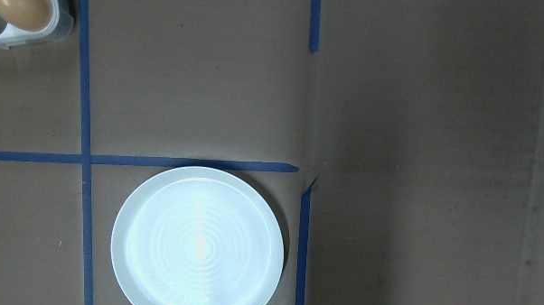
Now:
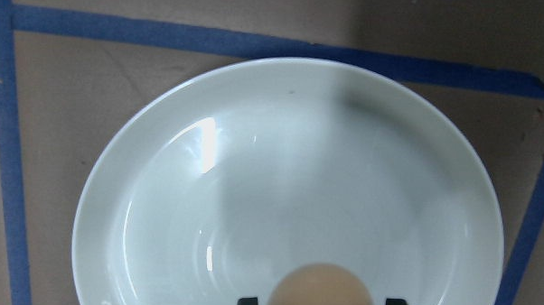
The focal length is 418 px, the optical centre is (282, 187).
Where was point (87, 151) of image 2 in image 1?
[116, 207]
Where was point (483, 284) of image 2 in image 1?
[281, 250]
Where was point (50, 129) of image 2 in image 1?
[102, 199]
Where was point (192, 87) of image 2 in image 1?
[154, 179]
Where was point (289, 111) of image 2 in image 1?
[192, 185]
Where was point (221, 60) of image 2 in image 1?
[166, 168]
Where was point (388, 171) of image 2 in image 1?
[235, 205]
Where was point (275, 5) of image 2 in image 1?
[184, 147]
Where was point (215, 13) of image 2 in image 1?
[163, 152]
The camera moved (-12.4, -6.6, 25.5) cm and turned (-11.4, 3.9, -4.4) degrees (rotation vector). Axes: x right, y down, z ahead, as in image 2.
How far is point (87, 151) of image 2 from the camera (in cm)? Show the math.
In image 1: (116, 207)
Lens distortion: small
With the camera's turn undone = (116, 207) rotated by (11.4, -3.9, 4.4) degrees = (82, 108)
Parallax in y = 108 - 151 = -43 px
Pixels from centre = 108 - 187 = -79 px
Depth = (focal length * move down - pixels from centre * move ahead) / parallax = (418 * (-6.6) - (-79) * 25.5) / (-43) = (-2758.8 - (-2014.5)) / (-43) = -744.3 / (-43) = 17.3 cm
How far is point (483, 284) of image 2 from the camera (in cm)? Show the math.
In image 1: (281, 250)
Lens distortion: small
With the camera's turn undone = (281, 250) rotated by (11.4, -3.9, 4.4) degrees = (251, 165)
Parallax in x = 251 - 483 = -232 px
Pixels from centre = 251 - 282 = -31 px
Depth = (focal length * move right - pixels from centre * move ahead) / parallax = (418 * (-12.4) - (-31) * 25.5) / (-232) = (-5183.2 - (-790.5)) / (-232) = -4392.7 / (-232) = 18.9 cm
